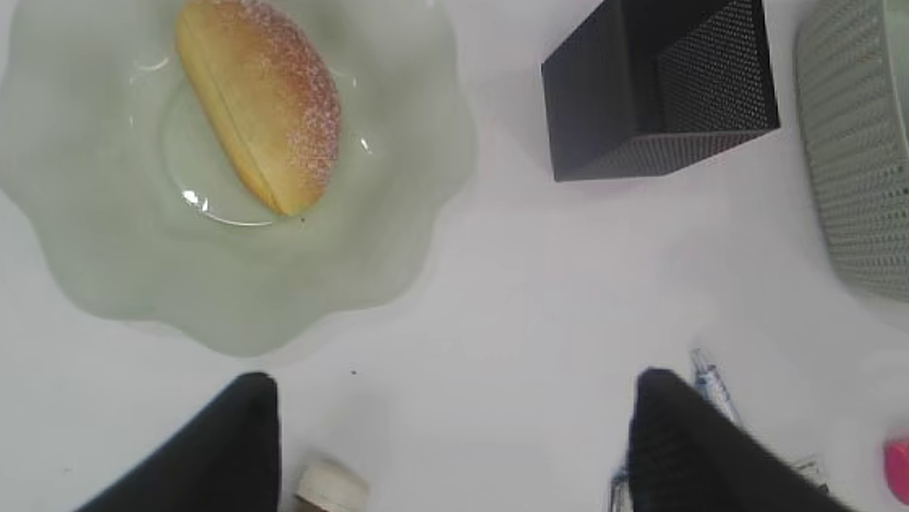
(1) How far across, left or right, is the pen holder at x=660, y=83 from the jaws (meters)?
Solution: 0.123 to the right
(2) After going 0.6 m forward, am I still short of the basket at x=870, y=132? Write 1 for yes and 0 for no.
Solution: 0
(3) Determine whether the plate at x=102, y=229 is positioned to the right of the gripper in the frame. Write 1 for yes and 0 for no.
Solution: 0
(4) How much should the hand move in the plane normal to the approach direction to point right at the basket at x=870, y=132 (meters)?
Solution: 0.222 to the right, 0.037 down
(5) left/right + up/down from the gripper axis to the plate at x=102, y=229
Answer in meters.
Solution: 0.162 to the left, 0.066 down
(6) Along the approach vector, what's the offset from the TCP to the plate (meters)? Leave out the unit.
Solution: 0.246
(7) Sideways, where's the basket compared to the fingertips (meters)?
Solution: 0.222 to the right
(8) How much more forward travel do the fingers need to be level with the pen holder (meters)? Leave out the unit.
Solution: 0.363
